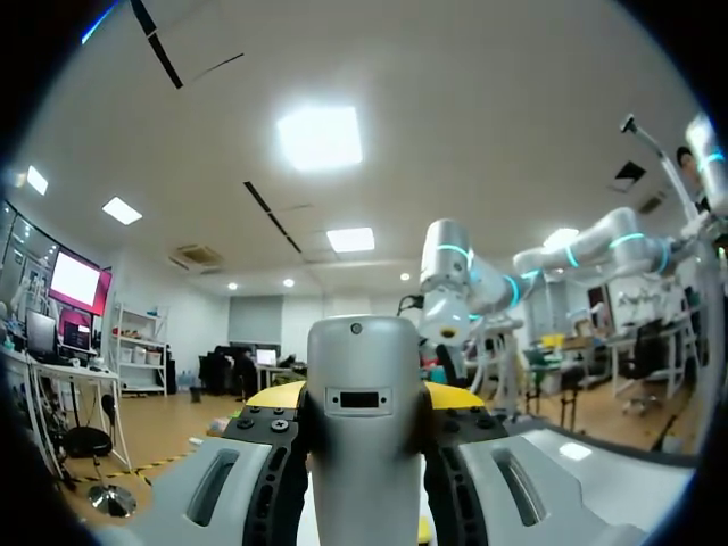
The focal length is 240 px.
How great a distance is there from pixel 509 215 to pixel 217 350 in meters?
6.014

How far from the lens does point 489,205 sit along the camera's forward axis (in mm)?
2581

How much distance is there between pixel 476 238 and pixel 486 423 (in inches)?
147.29

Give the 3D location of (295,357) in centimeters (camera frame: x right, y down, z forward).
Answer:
(-158.4, 160.8, 475.2)

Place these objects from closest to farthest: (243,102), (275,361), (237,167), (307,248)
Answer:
(243,102), (237,167), (307,248), (275,361)

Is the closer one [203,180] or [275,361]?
[203,180]

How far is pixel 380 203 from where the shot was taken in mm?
2602

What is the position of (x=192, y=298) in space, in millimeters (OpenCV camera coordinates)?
(-3891, 370, 4243)

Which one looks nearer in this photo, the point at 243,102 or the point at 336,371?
the point at 336,371

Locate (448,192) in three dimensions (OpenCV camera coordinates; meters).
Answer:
(0.858, -0.972, 2.412)

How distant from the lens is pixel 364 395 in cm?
7.8

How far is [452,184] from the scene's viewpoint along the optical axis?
2.280 m

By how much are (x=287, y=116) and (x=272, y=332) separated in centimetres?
453.6

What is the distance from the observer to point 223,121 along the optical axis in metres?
1.298

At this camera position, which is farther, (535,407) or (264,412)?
(535,407)

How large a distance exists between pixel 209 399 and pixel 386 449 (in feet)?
16.348

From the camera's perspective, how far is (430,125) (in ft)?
5.160

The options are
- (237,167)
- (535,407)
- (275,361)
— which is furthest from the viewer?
(275,361)

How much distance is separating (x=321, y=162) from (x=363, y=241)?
5.420 ft

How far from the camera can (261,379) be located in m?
4.405

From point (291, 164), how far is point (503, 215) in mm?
2611

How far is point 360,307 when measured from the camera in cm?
501.9

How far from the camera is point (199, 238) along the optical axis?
2.880 meters
